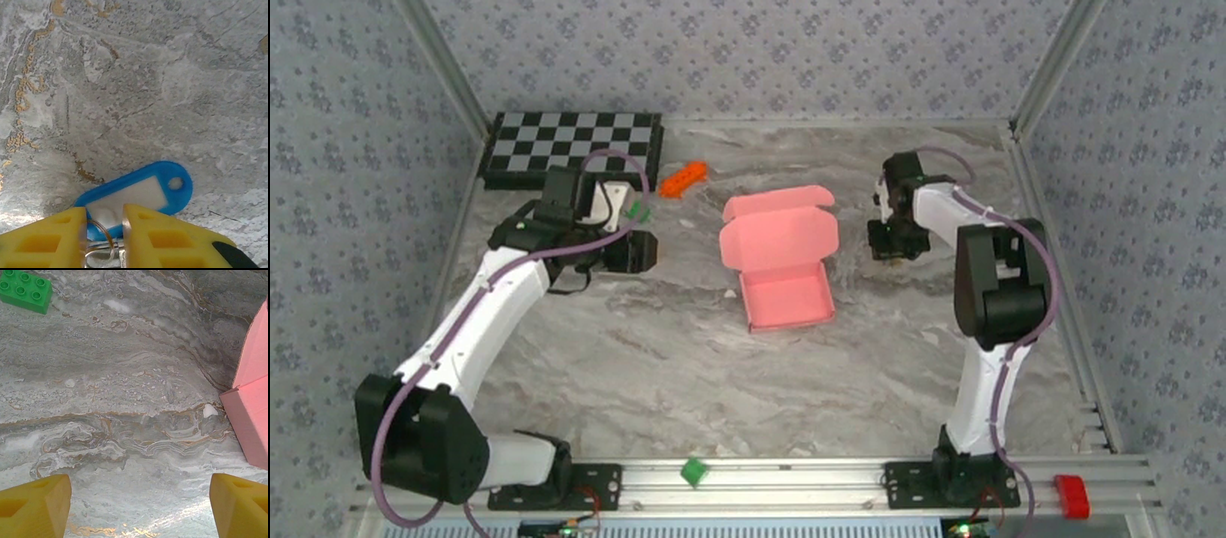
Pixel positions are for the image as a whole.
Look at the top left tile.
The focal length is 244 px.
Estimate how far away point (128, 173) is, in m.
0.09
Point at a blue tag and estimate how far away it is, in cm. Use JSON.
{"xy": [142, 197], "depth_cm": 9.6}
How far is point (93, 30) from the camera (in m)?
0.08
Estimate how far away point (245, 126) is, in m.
0.09
